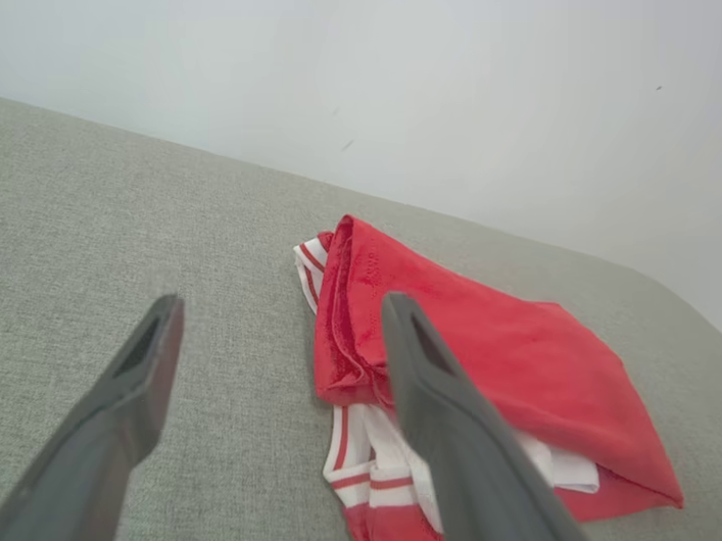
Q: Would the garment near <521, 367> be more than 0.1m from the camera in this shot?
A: yes
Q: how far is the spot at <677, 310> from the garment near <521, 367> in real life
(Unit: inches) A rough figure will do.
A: 18in
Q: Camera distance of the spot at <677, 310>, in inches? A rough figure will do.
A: 26in
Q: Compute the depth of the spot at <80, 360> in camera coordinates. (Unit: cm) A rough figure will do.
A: 21cm
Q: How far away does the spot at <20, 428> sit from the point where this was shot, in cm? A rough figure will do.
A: 17cm
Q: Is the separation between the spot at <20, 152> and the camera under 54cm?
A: yes
